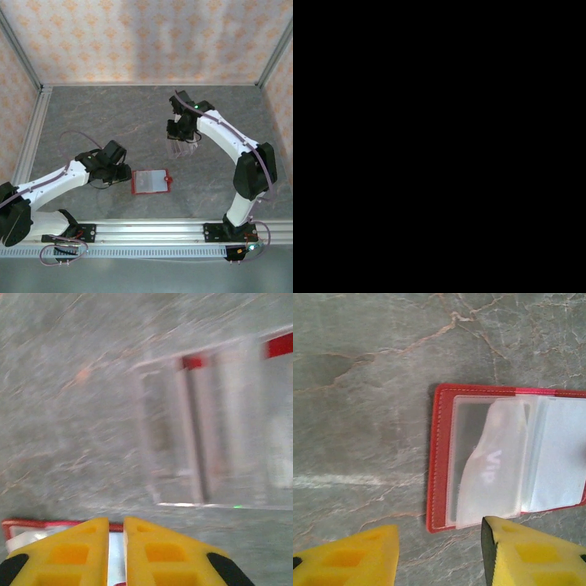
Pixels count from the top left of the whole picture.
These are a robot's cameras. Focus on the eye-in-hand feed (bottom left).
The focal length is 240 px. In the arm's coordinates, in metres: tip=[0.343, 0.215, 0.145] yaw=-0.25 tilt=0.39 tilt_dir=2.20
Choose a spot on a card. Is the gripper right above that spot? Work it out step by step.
Card: pixel (287, 415)
Spot straight below the gripper: (159, 449)
Offset right in the picture ≈ 0.081 m
Offset up in the picture ≈ 0.037 m
Picture right, in the arm's axes = (cos(yaw), sin(yaw)) = (cos(-0.25), sin(-0.25)) = (0.969, -0.247)
Picture up, in the arm's axes = (-sin(yaw), cos(yaw)) = (0.247, 0.969)
Move = offset right * picture right + offset up * picture up = 0.081 * (0.969, -0.247) + 0.037 * (0.247, 0.969) = (0.088, 0.016) m
Target = tip + move = (0.343, 0.215) + (0.088, 0.016) = (0.431, 0.231) m
Distance to move = sqrt(0.088^2 + 0.016^2) = 0.089 m
Lined up (within 0.02 m)? 0.089 >= 0.02, so no
